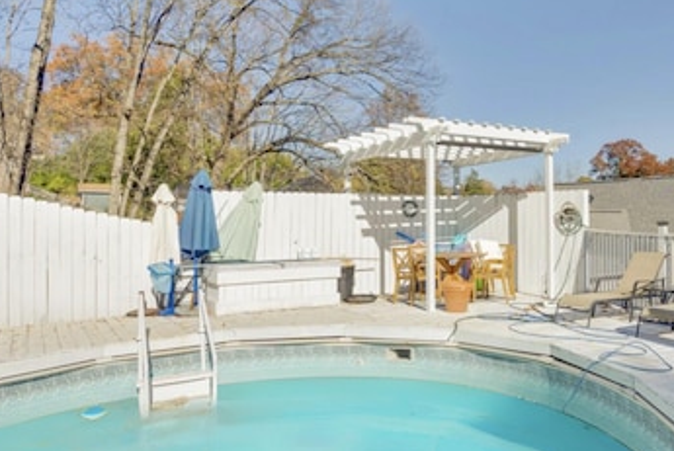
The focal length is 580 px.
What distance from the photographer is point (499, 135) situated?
8.44 metres

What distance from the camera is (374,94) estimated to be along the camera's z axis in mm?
15543

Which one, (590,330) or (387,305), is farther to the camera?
(387,305)

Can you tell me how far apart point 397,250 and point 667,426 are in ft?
20.2

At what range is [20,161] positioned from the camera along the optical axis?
34.9 feet

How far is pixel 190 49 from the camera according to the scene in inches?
558

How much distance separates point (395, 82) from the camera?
607 inches

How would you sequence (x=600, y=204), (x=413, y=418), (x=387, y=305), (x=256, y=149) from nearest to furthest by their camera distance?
(x=413, y=418), (x=387, y=305), (x=256, y=149), (x=600, y=204)

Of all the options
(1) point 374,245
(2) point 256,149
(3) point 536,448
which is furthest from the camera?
(2) point 256,149

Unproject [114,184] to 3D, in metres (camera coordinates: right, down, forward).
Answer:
(-4.25, -0.79, 12.49)

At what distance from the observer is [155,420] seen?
214 inches

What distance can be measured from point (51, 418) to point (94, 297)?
9.86 feet

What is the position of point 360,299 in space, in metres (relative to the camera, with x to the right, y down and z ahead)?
(0.42, 1.19, 9.41)

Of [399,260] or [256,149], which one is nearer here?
[399,260]

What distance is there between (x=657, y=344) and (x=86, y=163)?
22.8 metres

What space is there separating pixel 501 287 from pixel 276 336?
4.69m

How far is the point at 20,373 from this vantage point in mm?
5920

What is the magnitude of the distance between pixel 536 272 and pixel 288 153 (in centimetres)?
873

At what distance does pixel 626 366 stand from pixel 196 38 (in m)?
12.3

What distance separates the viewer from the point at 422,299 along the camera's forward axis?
9269mm

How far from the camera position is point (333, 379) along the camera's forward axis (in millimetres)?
6597

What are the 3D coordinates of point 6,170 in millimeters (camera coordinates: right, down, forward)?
(-5260, -877, 10686)

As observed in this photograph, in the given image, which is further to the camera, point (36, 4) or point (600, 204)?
point (600, 204)
